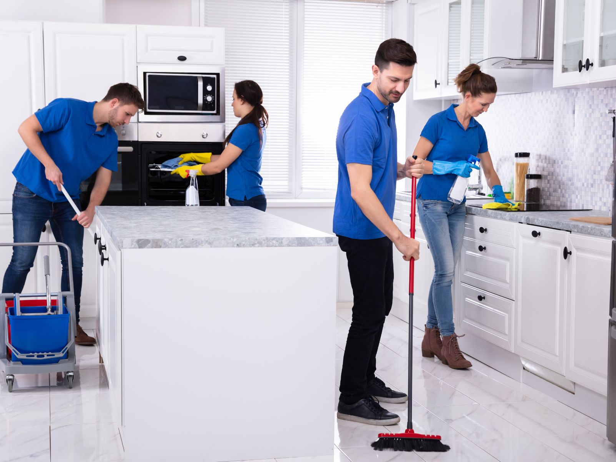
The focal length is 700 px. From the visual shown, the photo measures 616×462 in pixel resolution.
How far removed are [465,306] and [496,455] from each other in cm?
134

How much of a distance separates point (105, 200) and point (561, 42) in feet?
8.59

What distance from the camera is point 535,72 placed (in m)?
3.90

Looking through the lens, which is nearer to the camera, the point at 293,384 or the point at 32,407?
the point at 293,384

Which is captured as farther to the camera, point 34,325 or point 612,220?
point 34,325

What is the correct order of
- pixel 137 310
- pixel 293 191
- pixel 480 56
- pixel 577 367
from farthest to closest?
1. pixel 293 191
2. pixel 480 56
3. pixel 577 367
4. pixel 137 310

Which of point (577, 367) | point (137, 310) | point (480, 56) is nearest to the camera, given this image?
point (137, 310)

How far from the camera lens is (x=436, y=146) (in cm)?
351

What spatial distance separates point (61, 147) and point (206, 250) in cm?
178

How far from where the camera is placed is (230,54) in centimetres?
501

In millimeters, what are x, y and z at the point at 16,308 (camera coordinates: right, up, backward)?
(-1276, -339, -3057)

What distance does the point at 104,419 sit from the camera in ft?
9.28

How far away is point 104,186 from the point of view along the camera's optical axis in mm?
3877

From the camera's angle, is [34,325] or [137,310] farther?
[34,325]

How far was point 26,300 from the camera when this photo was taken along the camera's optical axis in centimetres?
322

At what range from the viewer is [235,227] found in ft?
8.21

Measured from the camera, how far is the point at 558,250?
3.04 meters

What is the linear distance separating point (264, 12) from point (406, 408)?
318 cm

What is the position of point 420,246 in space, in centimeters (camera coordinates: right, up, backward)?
(68, -9, -427)

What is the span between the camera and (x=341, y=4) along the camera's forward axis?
522 cm

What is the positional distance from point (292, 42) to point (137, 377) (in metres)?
3.49

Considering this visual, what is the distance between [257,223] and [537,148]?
6.86 ft

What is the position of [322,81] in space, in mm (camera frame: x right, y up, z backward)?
(107, 1108, -5229)
